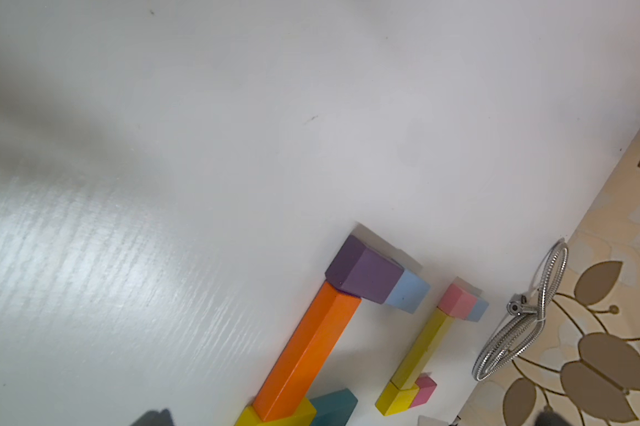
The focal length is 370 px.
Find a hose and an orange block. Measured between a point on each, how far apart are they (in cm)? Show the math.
Hose: pixel (502, 348), depth ≈ 61.7 cm
Orange block: pixel (333, 307), depth ≈ 22.5 cm
Offset in the image plane ≈ 30.2 cm
Depth offset = 61.7 - 22.5 = 39.2 cm
Total distance = √(offset in the image plane² + depth offset²) = √(30.2² + 39.2²) = 49.5 cm
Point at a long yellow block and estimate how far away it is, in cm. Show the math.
Pixel: (432, 332)
Opposite edges: (399, 388), (446, 314)
Size in pixels = √((446 - 399)² + (388 - 314)²) = 88 px
Actual size ≈ 8.6 cm
Depth = focal length × actual size / size in pixels = 370 × 8.6 / 88 = 36.2 cm
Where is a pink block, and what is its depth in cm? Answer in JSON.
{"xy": [425, 392], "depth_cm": 45.5}
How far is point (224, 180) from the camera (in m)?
0.149
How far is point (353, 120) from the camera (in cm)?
18.3
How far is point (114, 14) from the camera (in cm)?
10.3
